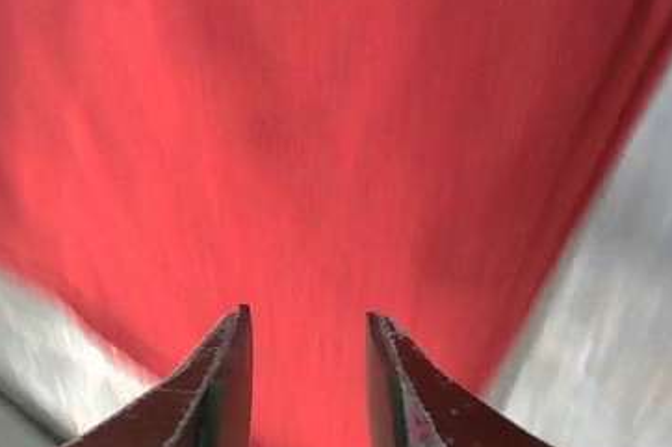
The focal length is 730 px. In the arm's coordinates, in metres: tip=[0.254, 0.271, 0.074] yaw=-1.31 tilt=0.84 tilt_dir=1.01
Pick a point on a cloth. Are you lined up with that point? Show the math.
Cloth: pixel (323, 47)
Spot straight below the gripper: (442, 256)
Offset right in the picture ≈ -0.037 m
Offset up in the picture ≈ 0.053 m
Picture right, in the arm's axes = (cos(yaw), sin(yaw)) = (cos(-1.31), sin(-1.31)) = (0.258, -0.966)
Picture up, in the arm's axes = (-sin(yaw), cos(yaw)) = (0.966, 0.258)
Move = offset right × picture right + offset up × picture up = -0.037 × (0.258, -0.966) + 0.053 × (0.966, 0.258) = (0.042, 0.049) m
Target = tip + move = (0.254, 0.271) + (0.042, 0.049) = (0.296, 0.320) m
Length of the move = √(0.042² + 0.049²) = 0.065 m
Lined up (within 0.02 m)? 0.065 ≥ 0.02, so no
